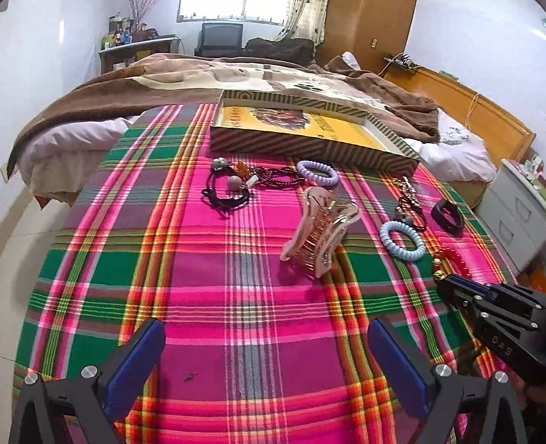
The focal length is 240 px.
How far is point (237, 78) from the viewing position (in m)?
0.871

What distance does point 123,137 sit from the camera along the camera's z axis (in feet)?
1.053

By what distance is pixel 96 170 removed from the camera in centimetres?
24.6

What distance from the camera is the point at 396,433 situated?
9.4 cm

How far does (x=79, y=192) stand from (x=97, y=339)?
0.527 m

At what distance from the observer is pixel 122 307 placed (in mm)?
135

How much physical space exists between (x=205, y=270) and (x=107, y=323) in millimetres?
82

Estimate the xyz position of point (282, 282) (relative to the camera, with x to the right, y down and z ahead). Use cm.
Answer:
(0.7, 4.4, 17.3)

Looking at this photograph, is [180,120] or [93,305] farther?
[180,120]

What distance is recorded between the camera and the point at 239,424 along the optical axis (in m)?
0.097

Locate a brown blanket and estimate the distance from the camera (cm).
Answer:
(231, 78), 86.0 cm

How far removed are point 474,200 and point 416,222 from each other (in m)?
0.950

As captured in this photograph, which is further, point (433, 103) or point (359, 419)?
point (433, 103)

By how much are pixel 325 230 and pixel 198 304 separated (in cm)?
10.1

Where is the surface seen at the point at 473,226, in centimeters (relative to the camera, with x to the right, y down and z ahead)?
(33.0, -0.4, 29.8)

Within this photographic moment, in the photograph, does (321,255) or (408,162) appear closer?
(321,255)

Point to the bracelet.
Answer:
(454, 258)

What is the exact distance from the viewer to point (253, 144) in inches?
12.00

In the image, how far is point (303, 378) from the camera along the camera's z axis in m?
0.123
